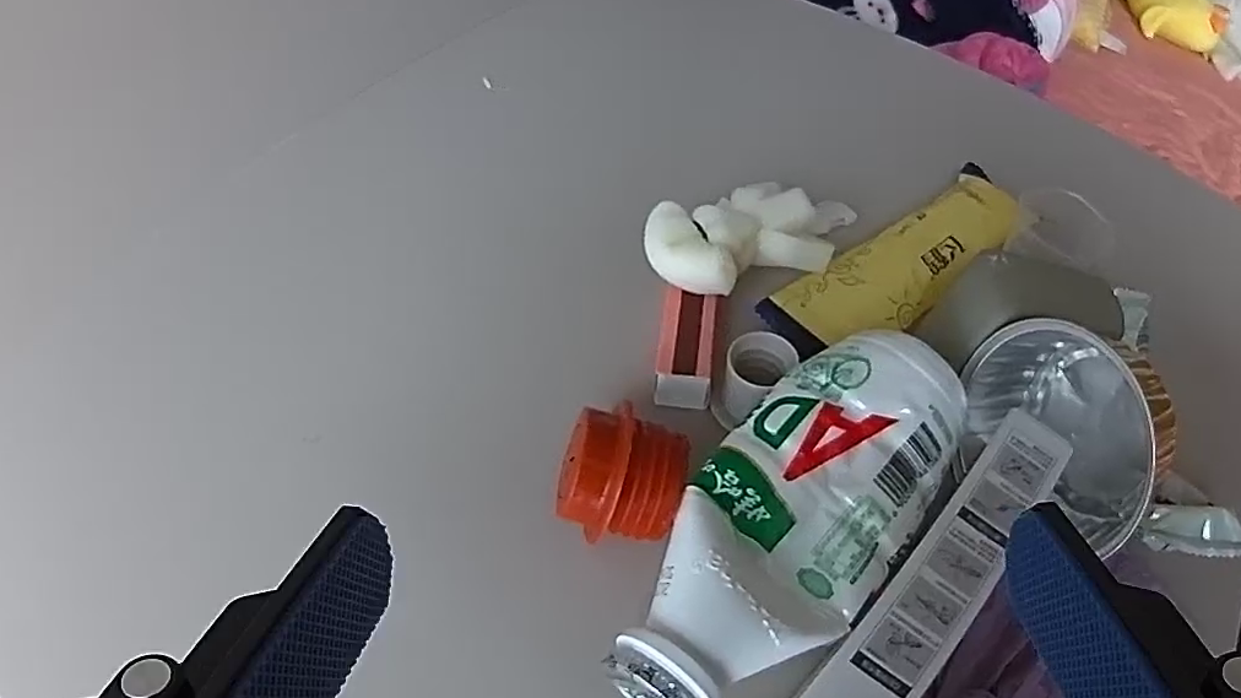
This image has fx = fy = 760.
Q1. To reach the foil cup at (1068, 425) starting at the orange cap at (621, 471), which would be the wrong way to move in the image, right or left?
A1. left

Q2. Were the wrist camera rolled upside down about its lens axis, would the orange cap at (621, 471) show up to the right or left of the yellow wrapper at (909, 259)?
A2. right

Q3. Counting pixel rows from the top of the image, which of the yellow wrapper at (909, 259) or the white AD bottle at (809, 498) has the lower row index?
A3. the yellow wrapper

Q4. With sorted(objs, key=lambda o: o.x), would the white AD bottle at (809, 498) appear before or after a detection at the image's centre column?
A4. after

